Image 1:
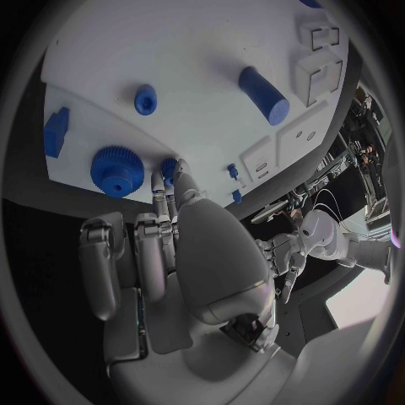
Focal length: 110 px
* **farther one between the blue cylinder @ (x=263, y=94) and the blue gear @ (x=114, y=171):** The blue gear
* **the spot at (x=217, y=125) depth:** 0.101 m
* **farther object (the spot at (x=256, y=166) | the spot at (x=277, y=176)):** The spot at (x=277, y=176)
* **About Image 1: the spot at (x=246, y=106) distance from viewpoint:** 0.090 m
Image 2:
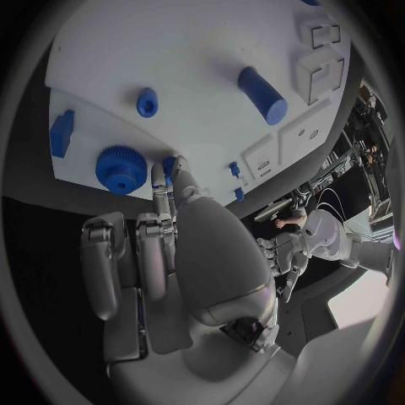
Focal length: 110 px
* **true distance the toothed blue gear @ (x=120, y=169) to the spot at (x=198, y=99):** 0.091 m
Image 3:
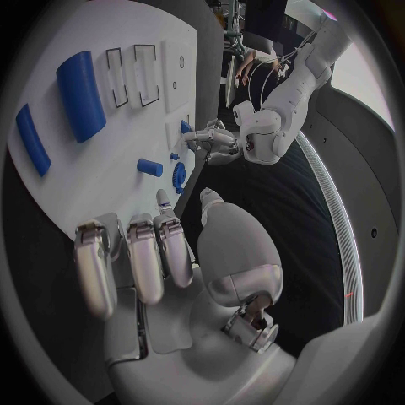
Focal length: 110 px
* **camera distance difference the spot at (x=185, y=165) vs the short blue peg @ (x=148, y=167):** 0.217 m
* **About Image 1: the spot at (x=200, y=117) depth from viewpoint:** 0.087 m
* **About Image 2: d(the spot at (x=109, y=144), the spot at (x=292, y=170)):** 0.437 m
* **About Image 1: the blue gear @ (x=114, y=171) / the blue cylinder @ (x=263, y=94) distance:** 0.132 m
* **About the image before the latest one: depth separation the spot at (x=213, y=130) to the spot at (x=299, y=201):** 0.922 m
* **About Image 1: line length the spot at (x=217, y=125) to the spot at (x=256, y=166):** 0.122 m
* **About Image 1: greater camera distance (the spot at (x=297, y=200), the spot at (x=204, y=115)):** The spot at (x=297, y=200)
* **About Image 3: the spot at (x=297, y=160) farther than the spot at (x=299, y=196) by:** 0.510 m
